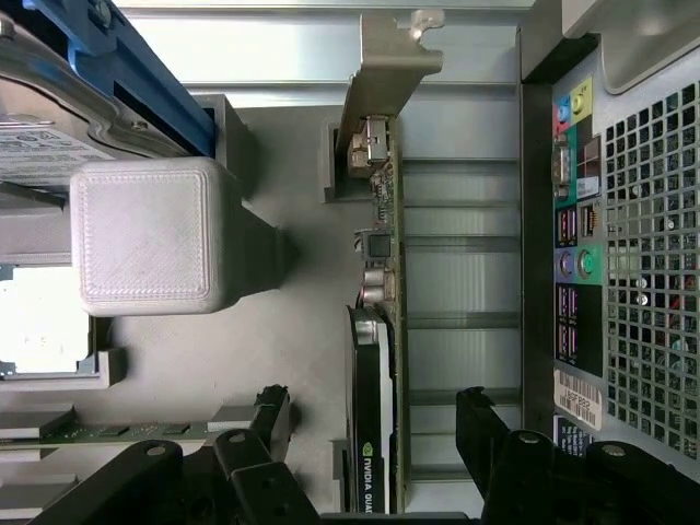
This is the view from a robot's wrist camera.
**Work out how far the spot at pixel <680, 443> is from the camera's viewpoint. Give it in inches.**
5.2 in

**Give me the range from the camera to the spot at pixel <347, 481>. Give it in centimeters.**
18.2 cm

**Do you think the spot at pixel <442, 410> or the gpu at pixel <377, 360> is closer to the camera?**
the gpu at pixel <377, 360>

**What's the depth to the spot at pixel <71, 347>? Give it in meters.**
0.200 m

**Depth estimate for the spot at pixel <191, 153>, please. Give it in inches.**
6.5 in

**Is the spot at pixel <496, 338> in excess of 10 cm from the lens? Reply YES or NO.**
YES

